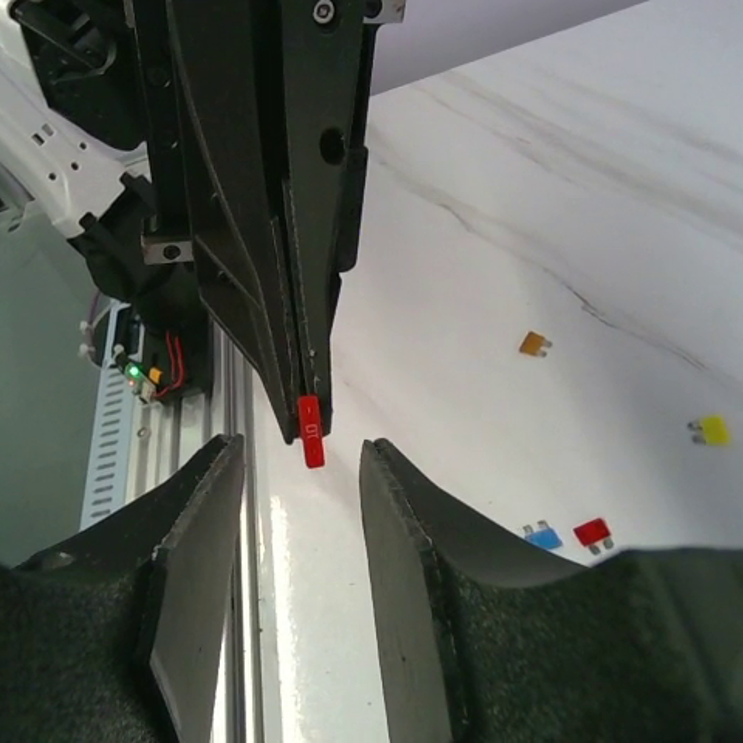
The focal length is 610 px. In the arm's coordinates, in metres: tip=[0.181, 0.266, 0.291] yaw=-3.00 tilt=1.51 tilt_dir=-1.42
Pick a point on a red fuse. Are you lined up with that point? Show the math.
Red fuse: at (310, 410)
Going straight down, the gripper lands at: (432, 667)
Gap right in the picture ≈ 0.002 m
Gap up in the picture ≈ 0.017 m
Picture right, in the arm's axes = (cos(yaw), sin(yaw)) = (cos(-3.00), sin(-3.00)) = (-0.990, -0.141)
Picture up, in the arm's axes = (-sin(yaw), cos(yaw)) = (0.141, -0.990)
Move = gap right × picture right + gap up × picture up = 0.002 × (-0.990, -0.141) + 0.017 × (0.141, -0.990) = (0.000, -0.017) m
Target = tip + move = (0.181, 0.266) + (0.000, -0.017) = (0.181, 0.249) m
Distance to move = √(0.000² + (-0.017)²) = 0.017 m
Lined up (within 0.02 m)? 0.017 < 0.02, so yes
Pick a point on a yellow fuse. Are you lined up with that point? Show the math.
Yellow fuse: at (712, 432)
Going straight down, the gripper lands at: (432, 667)
Gap right in the picture ≈ 0.196 m
Gap up in the picture ≈ 0.126 m
Picture right, in the arm's axes = (cos(yaw), sin(yaw)) = (cos(-3.00), sin(-3.00)) = (-0.990, -0.141)
Picture up, in the arm's axes = (-sin(yaw), cos(yaw)) = (0.141, -0.990)
Move = gap right × picture right + gap up × picture up = 0.196 × (-0.990, -0.141) + 0.126 × (0.141, -0.990) = (-0.176, -0.152) m
Target = tip + move = (0.181, 0.266) + (-0.176, -0.152) = (0.005, 0.114) m
Distance to move = √((-0.176)² + (-0.152)²) = 0.233 m
Lined up (within 0.02 m)? 0.233 ≥ 0.02, so no
